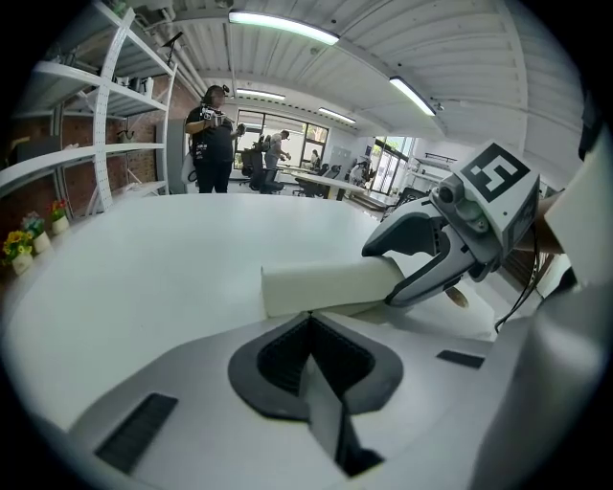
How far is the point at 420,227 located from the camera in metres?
0.16

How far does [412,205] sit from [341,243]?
140 mm

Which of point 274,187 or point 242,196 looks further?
point 274,187

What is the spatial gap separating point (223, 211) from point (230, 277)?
21.6 cm

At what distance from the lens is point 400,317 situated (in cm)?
13.8

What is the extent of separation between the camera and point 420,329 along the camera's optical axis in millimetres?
124

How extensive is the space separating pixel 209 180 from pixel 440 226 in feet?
6.23

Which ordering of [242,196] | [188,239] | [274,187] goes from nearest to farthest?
1. [188,239]
2. [242,196]
3. [274,187]

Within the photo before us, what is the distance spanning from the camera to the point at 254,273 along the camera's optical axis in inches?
6.53

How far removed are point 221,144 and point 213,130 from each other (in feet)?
0.56

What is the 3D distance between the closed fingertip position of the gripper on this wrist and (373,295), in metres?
0.06

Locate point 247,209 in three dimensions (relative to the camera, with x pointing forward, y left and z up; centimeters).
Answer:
(33.5, 14.6, 8.3)

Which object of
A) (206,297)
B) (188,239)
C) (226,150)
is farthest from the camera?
(226,150)

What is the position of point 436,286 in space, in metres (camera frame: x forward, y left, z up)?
(0.108, -0.123, -0.042)

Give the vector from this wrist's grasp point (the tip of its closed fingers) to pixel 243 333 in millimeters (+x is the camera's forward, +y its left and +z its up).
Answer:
(-35, 46, -2)

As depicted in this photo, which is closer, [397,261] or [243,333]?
[243,333]

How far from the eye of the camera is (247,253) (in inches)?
7.74

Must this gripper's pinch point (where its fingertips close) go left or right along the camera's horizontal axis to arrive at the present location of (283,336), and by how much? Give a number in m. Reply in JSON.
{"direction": "left", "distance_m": 0.022}

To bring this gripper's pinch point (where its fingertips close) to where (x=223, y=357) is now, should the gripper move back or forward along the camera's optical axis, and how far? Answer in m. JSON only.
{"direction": "back", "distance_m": 0.049}

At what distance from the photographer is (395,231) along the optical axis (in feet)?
0.58

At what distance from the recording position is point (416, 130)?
2.80 m

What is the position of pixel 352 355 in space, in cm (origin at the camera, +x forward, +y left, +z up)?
(6.8, -2.6, -6.5)

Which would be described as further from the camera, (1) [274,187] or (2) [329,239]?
(1) [274,187]

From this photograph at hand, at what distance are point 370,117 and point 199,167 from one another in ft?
14.95

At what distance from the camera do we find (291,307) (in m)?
0.11

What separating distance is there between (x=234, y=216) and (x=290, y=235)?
13.6 centimetres

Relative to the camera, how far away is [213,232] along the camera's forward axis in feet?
0.73
